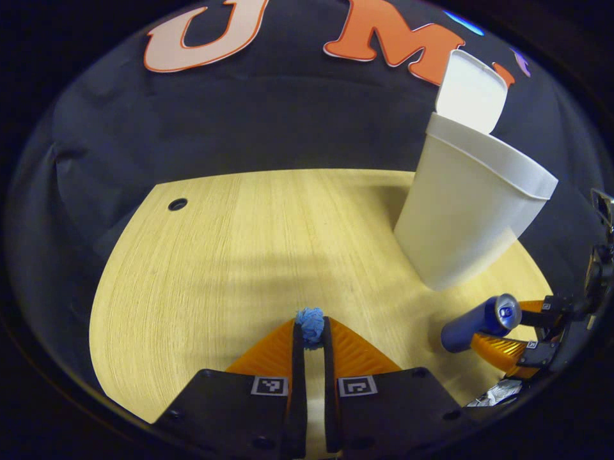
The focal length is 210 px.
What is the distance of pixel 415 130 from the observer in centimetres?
35.2

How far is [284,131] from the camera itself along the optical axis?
35.5cm

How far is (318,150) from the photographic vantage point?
41.1 cm

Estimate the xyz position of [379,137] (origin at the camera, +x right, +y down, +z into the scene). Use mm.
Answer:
(155, -227, 380)

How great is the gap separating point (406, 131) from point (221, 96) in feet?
1.243

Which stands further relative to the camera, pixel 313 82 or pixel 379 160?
pixel 379 160

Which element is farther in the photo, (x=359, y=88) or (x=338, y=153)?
(x=338, y=153)

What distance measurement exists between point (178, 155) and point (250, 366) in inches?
16.85

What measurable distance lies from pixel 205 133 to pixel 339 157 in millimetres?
292

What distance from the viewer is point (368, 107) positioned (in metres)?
0.321

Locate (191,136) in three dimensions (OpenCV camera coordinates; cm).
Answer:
(-22.2, -20.7, 31.1)

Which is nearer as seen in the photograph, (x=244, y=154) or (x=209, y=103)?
(x=209, y=103)

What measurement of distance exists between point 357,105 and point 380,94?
5.5 centimetres

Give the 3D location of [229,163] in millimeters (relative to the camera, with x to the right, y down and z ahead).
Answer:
(-157, -156, 377)

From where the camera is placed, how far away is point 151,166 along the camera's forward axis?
0.324 metres

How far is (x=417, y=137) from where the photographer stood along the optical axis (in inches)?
14.38

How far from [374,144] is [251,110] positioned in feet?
0.868

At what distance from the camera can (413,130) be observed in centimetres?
35.2

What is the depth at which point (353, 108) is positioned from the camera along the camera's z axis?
33.1cm

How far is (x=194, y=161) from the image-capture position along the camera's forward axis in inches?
13.88

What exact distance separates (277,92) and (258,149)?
137 mm
